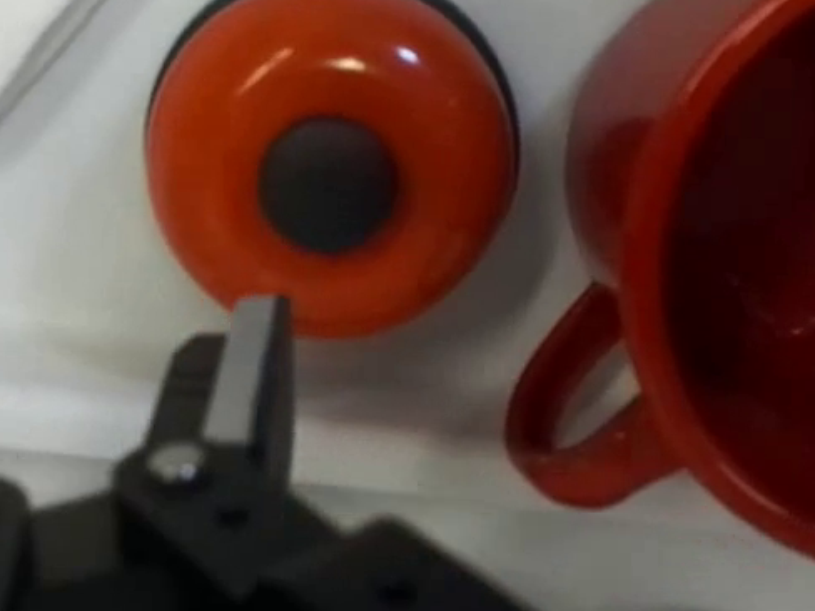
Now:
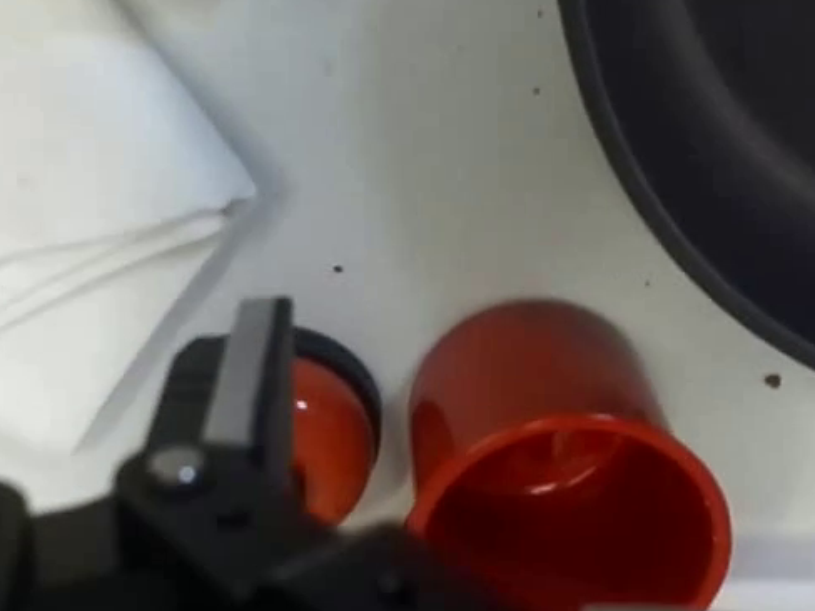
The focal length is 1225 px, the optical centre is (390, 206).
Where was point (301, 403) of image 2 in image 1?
[398, 37]
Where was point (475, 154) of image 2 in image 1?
out of view
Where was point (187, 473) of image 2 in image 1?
on the gripper
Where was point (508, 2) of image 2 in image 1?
out of view
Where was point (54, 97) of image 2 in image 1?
out of view
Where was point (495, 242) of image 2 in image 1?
out of view
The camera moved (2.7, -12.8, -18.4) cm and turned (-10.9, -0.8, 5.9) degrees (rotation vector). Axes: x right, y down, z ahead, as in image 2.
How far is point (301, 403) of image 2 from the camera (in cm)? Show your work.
Match in image 1: (398, 37)
Lens distortion: small
With the camera's turn undone = (398, 37) rotated by (10.9, 0.8, -5.9) degrees = (385, -210)
Shift in y = -210 - 403 = -613 px
Pixels from centre = -210 - 206 = -416 px
Depth = (focal length · move down - pixels from centre · move ahead) / shift = (1225 · (-12.8) - (-416) · (-18.4)) / (-613) = (-15680 - 7654.4) / (-613) = -23334.4 / (-613) = 38.1 cm
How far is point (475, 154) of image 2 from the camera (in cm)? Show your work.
Match in image 1: out of view, so can't triangulate
Estimated depth ≈ 38.1 cm
